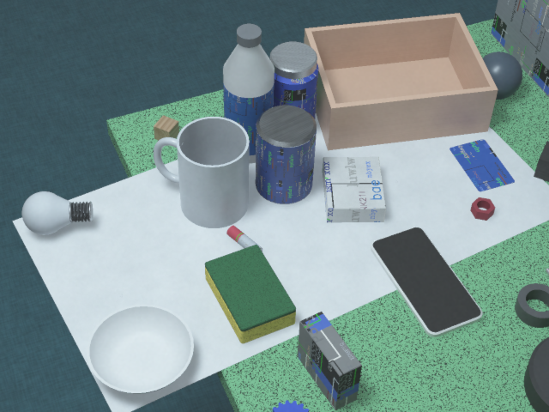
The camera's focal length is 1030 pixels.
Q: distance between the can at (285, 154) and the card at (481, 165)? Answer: about 29 cm
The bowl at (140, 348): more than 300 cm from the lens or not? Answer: nope
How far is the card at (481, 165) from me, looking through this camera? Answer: about 136 cm
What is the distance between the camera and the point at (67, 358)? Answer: about 205 cm
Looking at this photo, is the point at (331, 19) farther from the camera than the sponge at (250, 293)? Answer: yep
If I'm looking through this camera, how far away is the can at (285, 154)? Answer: about 124 cm
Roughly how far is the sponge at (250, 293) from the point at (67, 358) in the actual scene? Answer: about 98 cm
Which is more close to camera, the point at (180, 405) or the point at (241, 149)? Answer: the point at (241, 149)
